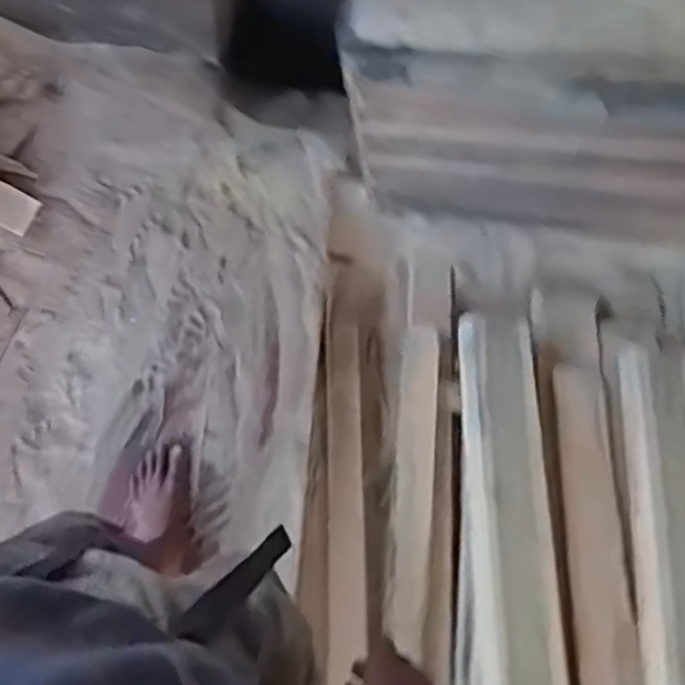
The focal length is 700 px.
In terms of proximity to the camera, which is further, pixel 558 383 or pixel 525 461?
pixel 558 383

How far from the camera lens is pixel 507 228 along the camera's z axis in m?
1.674

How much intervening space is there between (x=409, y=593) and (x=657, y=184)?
930 millimetres

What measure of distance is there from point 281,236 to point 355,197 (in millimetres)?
243

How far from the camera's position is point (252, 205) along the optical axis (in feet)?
4.933

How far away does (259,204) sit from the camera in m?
1.503

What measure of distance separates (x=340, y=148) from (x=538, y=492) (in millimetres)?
796

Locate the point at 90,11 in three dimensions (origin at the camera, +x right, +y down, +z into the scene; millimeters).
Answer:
(-534, -711, 1351)

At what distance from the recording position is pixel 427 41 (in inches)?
40.20

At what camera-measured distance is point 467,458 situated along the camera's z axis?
5.081 ft

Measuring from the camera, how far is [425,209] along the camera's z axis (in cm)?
166.2

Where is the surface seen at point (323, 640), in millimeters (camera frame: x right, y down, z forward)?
(-53, 510, 1409)

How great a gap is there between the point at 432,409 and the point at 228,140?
708mm

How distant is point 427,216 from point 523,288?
254 mm

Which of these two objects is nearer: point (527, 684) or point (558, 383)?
point (527, 684)

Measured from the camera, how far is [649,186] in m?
1.543

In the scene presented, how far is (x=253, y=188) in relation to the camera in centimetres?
150.0

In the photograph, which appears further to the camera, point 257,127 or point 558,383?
point 558,383

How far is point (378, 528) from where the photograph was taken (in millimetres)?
1544

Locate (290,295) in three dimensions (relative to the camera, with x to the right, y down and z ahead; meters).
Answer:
(-0.112, -0.105, 1.485)

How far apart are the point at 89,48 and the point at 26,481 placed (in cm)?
92.0
